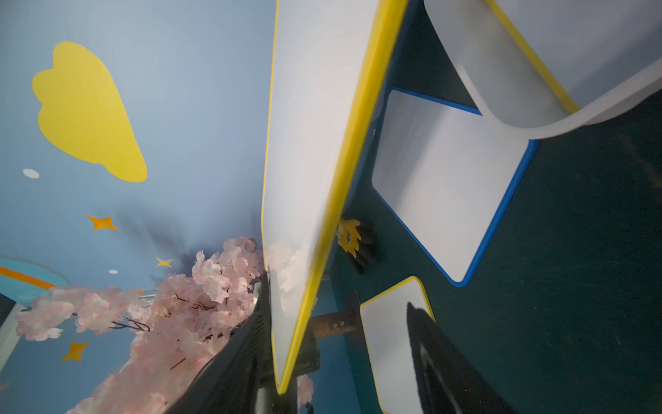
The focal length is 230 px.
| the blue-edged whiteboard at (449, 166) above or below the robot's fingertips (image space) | Above |
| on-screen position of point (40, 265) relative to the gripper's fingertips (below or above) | Above |
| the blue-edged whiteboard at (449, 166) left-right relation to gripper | Right |
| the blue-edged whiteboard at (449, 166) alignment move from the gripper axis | Right by 164 mm; down by 23 mm |
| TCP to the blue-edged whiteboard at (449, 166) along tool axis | 250 mm |
